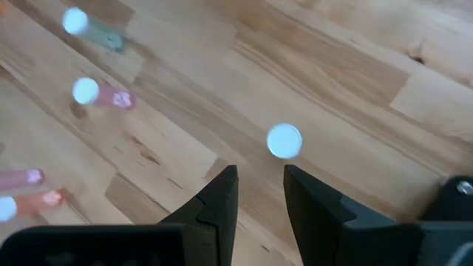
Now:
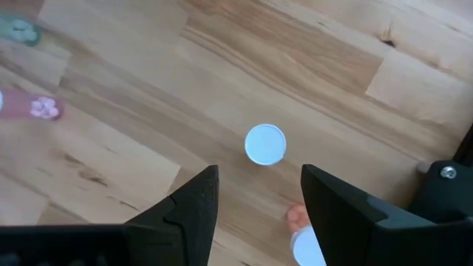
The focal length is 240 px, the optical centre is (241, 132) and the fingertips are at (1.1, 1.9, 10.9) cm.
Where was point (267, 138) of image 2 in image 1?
[286, 136]
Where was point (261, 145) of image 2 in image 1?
[281, 141]
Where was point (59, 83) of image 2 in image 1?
[133, 81]
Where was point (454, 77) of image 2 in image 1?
out of view
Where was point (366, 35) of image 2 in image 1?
[395, 52]
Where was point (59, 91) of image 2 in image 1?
[132, 88]
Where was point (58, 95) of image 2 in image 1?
[132, 90]
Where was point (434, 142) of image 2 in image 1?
[460, 158]
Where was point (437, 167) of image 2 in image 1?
[454, 181]
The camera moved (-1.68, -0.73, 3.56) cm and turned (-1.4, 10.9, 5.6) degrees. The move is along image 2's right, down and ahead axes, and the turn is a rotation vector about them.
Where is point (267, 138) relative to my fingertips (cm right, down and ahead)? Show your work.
Match in image 1: (286, 136)
Lens distortion: small
With the camera's turn undone = (286, 136) rotated by (1.4, -10.9, -5.6) degrees = (240, 128)
Shift in x = 240 - 267 = -27 px
Pixels from centre = 240 - 241 = -1 px
Depth = (focal length * move right - pixels from centre * move ahead) / shift = (240 * (-1.68) - (-1) * 3.56) / (-27) = (-403.2 - (-3.56)) / (-27) = -399.64 / (-27) = 14.8 cm
Right of the camera = (x - centre x) * depth / focal length = (267 - 241) * 14.8 / 240 = 1.6 cm
Down from the camera = (y - centre y) * depth / focal length = (138 - 132) * 14.8 / 240 = 0.4 cm
Offset = (right, down, depth) - fingertips = (1.6, 0.4, 14.8) - (1.1, 1.9, 10.9) = (0.5, -1.5, 3.9) cm
Between the fingers? no
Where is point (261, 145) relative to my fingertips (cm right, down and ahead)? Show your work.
Match in image 1: (281, 141)
Lens distortion: small
With the camera's turn undone = (281, 141) rotated by (1.4, -10.9, -5.6) degrees = (235, 133)
Shift in x = 235 - 261 = -26 px
Pixels from centre = 235 - 241 = -6 px
Depth = (focal length * move right - pixels from centre * move ahead) / shift = (240 * (-1.68) - (-6) * 3.56) / (-26) = (-403.2 - (-21.36)) / (-26) = -381.84 / (-26) = 14.7 cm
Right of the camera = (x - centre x) * depth / focal length = (261 - 241) * 14.7 / 240 = 1.2 cm
Down from the camera = (y - centre y) * depth / focal length = (145 - 132) * 14.7 / 240 = 0.8 cm
Offset = (right, down, depth) - fingertips = (1.2, 0.8, 14.7) - (1.1, 1.9, 10.9) = (0.1, -1.1, 3.8) cm
Between the fingers? no
